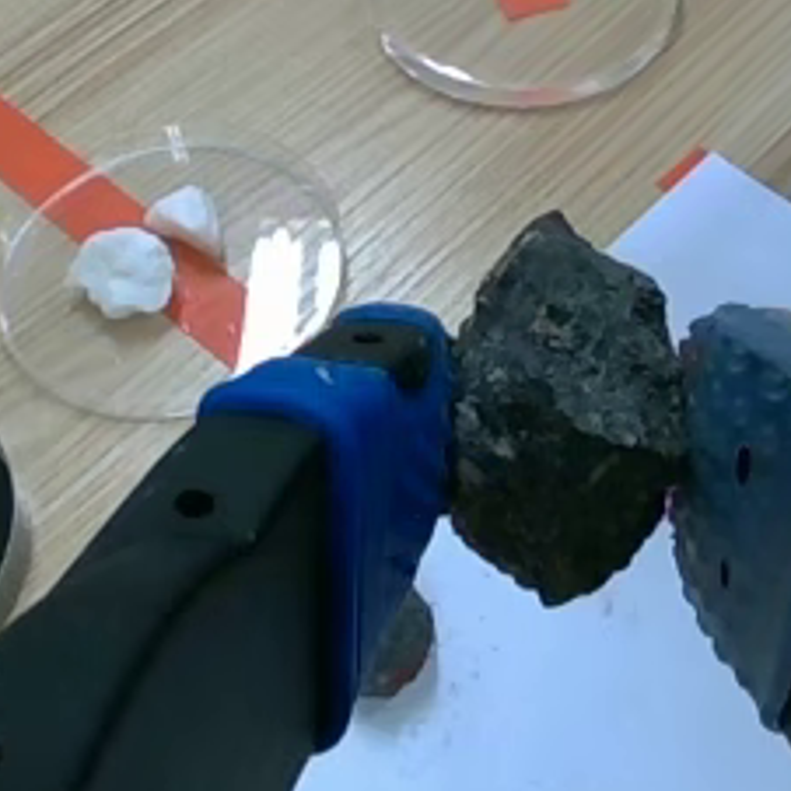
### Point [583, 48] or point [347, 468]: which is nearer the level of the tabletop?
Point [583, 48] is lower.

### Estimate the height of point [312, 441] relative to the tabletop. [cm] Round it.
It's 18 cm up.

